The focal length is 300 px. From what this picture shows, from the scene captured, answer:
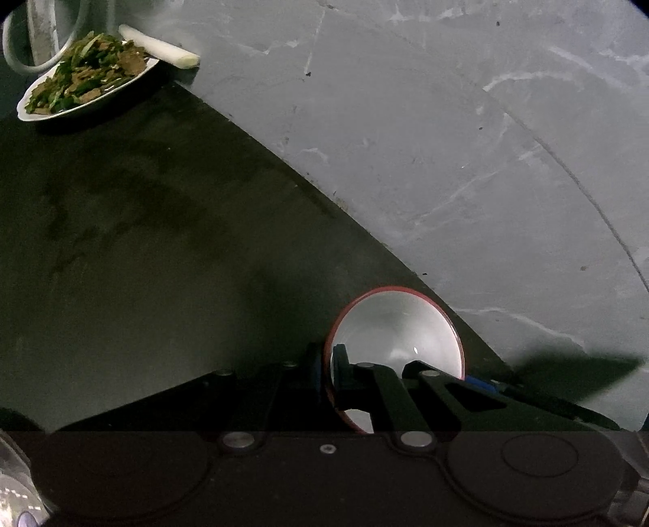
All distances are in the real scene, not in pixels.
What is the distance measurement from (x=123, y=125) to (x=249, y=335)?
0.26 meters

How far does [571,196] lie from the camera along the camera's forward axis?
0.413 ft

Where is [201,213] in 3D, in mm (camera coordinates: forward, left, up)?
(212, 96, 49)

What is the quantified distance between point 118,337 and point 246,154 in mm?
187

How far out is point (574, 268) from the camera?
0.483ft

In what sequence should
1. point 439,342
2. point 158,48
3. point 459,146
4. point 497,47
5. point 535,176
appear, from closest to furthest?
point 497,47 → point 535,176 → point 459,146 → point 439,342 → point 158,48

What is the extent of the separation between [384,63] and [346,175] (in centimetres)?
9.8

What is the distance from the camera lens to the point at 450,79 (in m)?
0.13

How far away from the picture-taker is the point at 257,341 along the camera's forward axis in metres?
0.18

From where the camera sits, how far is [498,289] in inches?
7.95

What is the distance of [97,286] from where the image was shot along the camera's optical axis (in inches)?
6.42

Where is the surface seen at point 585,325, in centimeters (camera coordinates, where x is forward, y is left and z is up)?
(16.0, -18.7, -3.4)

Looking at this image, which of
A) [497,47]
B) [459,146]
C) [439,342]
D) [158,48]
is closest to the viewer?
[497,47]

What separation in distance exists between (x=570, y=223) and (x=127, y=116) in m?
0.40

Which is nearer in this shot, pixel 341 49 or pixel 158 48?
pixel 341 49

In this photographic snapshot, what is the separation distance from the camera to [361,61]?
0.16 m

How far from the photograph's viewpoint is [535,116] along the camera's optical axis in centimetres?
11.5

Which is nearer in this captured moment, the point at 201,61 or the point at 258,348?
the point at 258,348

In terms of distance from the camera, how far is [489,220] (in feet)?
0.58

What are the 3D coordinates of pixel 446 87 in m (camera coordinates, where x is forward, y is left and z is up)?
(0.138, -0.067, 0.108)

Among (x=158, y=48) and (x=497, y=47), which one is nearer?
(x=497, y=47)

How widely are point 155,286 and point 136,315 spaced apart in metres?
0.02

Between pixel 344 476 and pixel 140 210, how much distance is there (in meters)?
0.23
